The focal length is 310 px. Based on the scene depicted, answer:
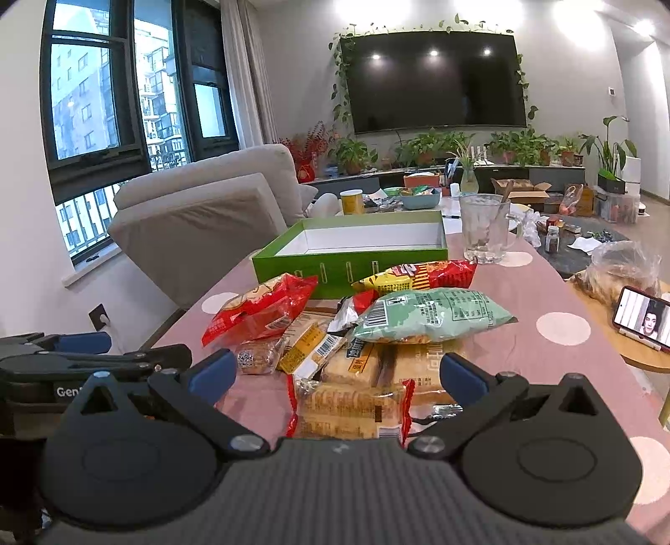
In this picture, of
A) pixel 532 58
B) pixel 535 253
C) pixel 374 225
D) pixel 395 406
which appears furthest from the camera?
pixel 532 58

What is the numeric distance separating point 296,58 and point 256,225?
94.76 inches

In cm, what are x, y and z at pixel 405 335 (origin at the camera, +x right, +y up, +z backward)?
(4.8, -4.2, -21.9)

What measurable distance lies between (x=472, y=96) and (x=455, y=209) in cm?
183.1

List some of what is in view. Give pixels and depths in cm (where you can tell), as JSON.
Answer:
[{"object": "green bag", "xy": [431, 315], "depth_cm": 22.2}, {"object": "cracker packet", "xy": [348, 407], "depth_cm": 20.3}, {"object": "glass mug", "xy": [486, 231]}, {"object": "phone", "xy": [641, 315]}, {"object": "plastic bag", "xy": [620, 268]}]

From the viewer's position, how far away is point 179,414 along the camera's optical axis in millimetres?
63

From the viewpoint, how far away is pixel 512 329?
30.7cm

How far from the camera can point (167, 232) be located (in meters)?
0.762

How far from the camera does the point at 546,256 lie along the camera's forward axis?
838 millimetres

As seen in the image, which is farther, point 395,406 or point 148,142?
point 148,142

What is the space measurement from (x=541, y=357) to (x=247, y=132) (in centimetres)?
256.4

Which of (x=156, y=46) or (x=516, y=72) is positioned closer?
(x=156, y=46)

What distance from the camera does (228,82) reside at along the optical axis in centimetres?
217.3

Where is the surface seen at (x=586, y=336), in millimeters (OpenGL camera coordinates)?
(277, -65, -261)

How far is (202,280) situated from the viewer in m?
0.941

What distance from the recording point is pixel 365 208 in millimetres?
1239

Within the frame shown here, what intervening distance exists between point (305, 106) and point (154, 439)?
9.484ft

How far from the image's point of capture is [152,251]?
0.824 meters
